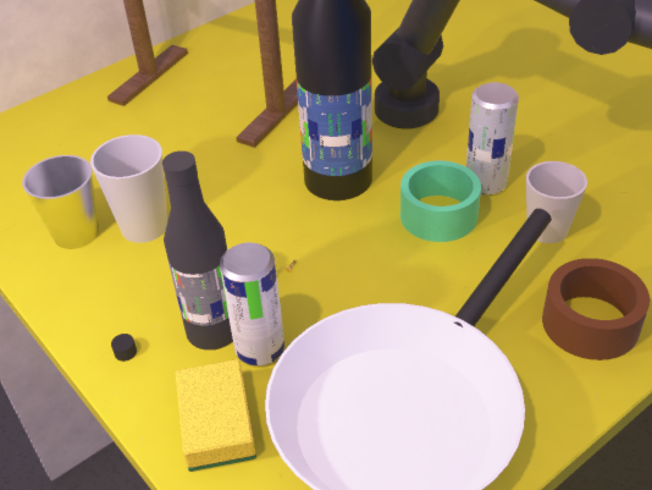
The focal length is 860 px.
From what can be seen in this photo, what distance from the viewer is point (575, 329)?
2.826ft

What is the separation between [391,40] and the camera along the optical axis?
1110 mm

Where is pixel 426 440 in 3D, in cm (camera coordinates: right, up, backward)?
(9.6, -18.5, -81.3)

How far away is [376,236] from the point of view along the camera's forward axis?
1028mm

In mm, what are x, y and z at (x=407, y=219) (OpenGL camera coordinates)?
(96, 30, -1022)

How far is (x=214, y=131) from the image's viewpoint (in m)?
1.199

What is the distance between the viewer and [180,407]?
32.25 inches

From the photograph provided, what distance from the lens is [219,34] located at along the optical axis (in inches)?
54.77

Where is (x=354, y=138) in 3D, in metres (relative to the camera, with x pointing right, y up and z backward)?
(0.034, 0.126, -1.020)

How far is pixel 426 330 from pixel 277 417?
0.184 metres

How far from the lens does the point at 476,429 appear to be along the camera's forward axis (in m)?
0.820

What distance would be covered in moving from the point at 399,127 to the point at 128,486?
1005 mm

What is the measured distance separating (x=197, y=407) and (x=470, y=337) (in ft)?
0.914

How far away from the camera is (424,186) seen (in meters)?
1.063

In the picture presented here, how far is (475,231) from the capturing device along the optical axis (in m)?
1.027

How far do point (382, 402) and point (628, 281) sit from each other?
11.26 inches
